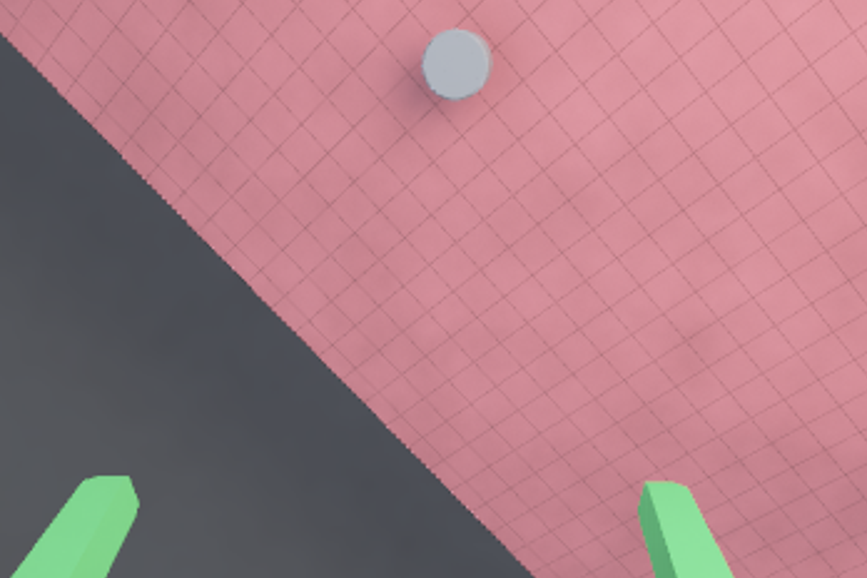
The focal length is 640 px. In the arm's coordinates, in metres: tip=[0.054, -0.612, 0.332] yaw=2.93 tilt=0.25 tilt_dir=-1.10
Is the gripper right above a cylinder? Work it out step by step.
Cylinder: at (457, 63)
Spot straight below the gripper: (510, 171)
Gap right in the picture ~ -0.028 m
Gap up in the picture ~ 0.059 m
Picture right, in the arm's axes = (cos(yaw), sin(yaw)) = (cos(2.93), sin(2.93)) = (-0.978, 0.210)
Picture up, in the arm's axes = (-sin(yaw), cos(yaw)) = (-0.210, -0.978)
Move = gap right * picture right + gap up * picture up = -0.028 * (-0.978, 0.210) + 0.059 * (-0.210, -0.978) = (0.015, -0.064) m
Goal = tip + move = (0.054, -0.612) + (0.015, -0.064) = (0.069, -0.676) m
Length of the move = sqrt(0.015**2 + (-0.064)**2) = 0.066 m
Lined up (within 0.02 m)? 0.066 >= 0.02, so no
